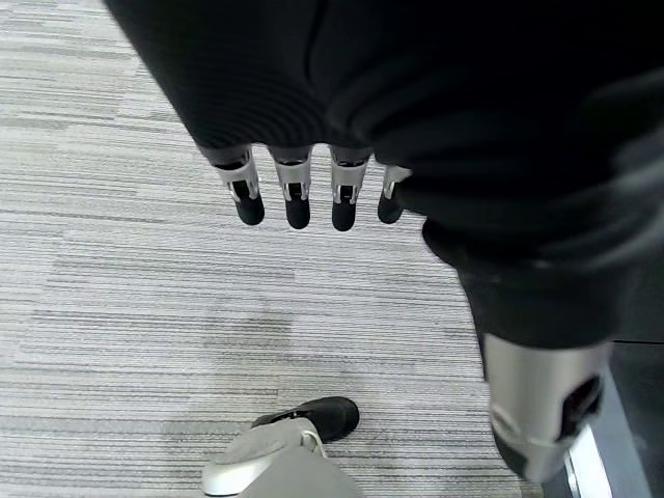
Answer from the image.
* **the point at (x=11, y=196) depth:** 70 cm
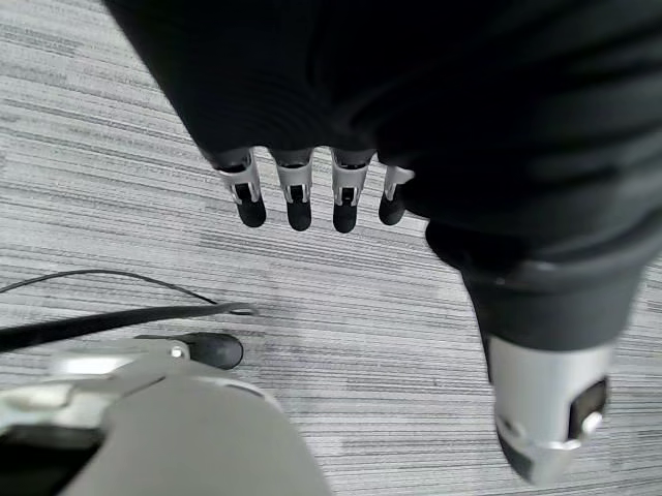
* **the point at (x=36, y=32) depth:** 57 cm
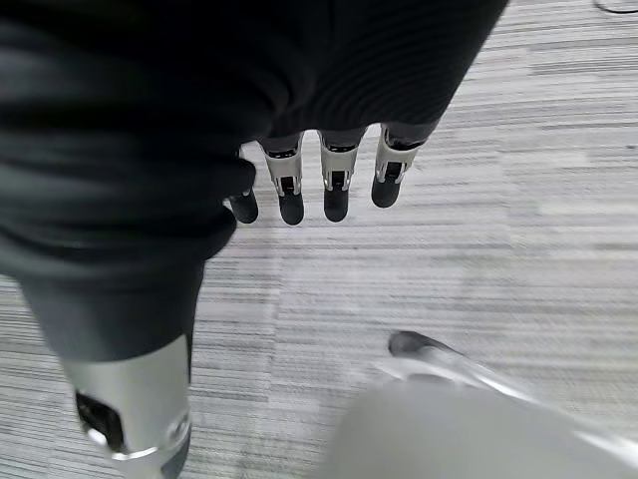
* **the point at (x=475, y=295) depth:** 58 cm
